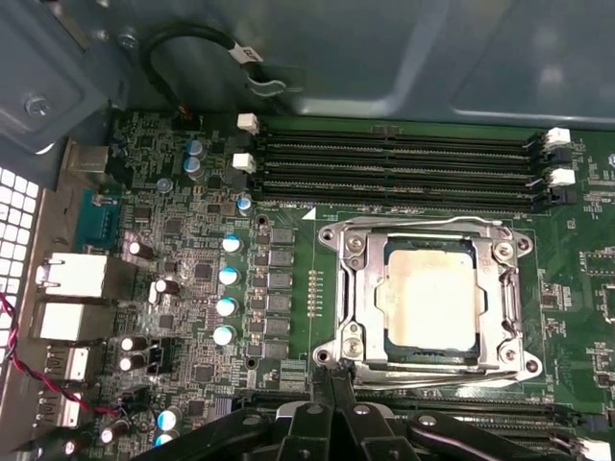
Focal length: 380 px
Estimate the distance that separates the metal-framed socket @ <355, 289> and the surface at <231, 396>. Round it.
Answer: 7 centimeters
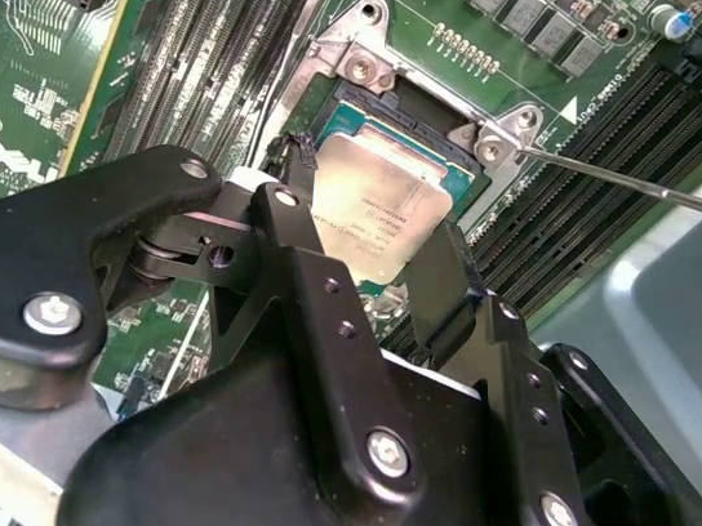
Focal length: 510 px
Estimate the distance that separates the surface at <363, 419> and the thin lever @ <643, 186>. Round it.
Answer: 9 centimeters
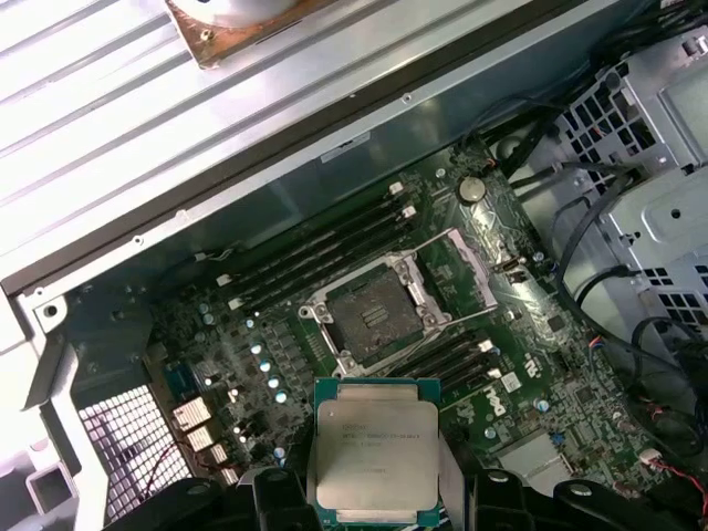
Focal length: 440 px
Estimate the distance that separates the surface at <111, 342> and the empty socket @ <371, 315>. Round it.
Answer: 18 centimeters
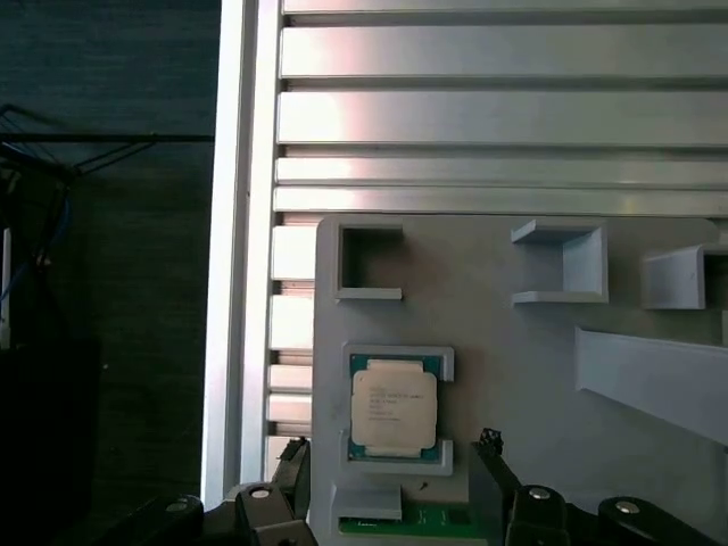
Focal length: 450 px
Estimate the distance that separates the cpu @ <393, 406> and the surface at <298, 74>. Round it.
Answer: 20 centimeters
